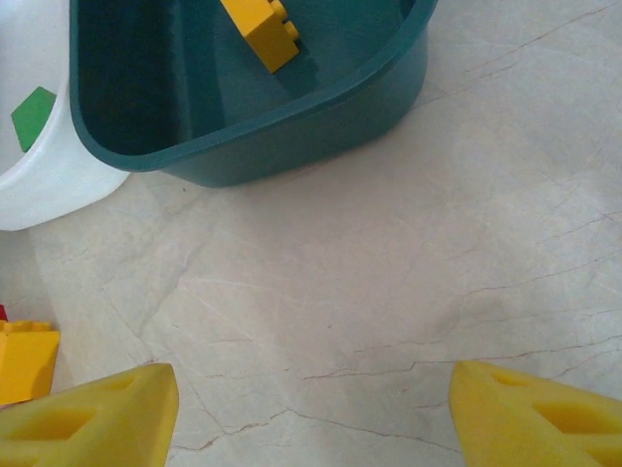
* **true distance the marbled tabletop at <390, 274> to the green lego at <33, 116>:** 261mm
* **farther target (the marbled tabletop at <390, 274>, the green lego at <33, 116>):** The green lego
* **depth to the yellow lego brick at <259, 27>:** 187mm
* **nearest pick (pixel <559, 454>, pixel <225, 82>):** Pixel <559, 454>
